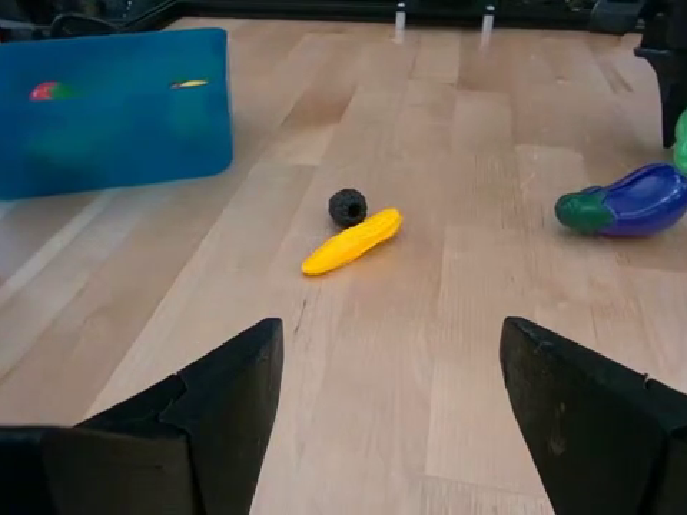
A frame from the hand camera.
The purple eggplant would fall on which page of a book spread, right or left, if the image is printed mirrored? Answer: left
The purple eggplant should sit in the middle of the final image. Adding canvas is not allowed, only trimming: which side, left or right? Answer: left
